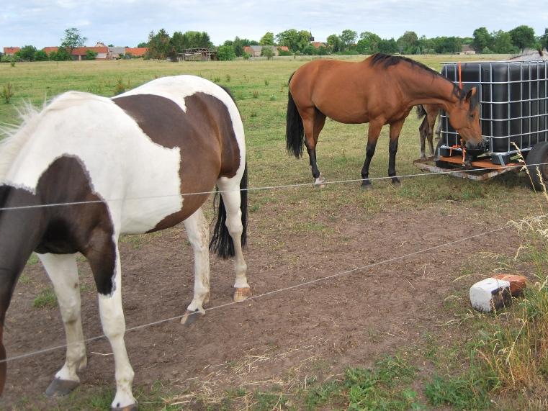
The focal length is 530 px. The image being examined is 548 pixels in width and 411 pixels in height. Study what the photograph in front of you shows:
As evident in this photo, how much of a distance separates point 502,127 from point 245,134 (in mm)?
7120

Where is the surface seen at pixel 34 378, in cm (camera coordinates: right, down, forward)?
(-163, 117, 356)

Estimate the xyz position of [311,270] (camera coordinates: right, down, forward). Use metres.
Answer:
(0.36, 0.63, 5.12)

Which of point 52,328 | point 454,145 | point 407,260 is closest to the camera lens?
point 52,328

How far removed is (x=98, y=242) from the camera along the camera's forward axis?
3.04m

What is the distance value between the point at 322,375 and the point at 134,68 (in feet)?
126

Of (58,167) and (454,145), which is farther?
(454,145)

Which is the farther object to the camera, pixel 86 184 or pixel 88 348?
pixel 88 348

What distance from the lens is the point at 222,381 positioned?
3.40 m

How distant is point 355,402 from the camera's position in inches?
120

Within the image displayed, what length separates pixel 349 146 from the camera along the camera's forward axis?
11250mm

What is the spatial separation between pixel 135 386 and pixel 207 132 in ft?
6.22

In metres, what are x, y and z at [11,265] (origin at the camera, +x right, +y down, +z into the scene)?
(-1.32, 0.30, 2.63)

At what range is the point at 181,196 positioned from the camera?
3669 millimetres

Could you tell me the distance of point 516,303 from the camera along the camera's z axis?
3.99 metres

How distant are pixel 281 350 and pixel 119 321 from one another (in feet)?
3.84

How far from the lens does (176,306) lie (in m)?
4.60

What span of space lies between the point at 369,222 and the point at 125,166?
12.7 ft

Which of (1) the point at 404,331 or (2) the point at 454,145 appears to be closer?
(1) the point at 404,331

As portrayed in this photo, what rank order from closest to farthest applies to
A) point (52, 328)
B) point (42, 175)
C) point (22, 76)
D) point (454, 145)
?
point (42, 175) → point (52, 328) → point (454, 145) → point (22, 76)

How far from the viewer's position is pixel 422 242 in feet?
18.7

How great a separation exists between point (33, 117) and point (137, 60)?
206ft

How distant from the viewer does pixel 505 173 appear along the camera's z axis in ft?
26.5
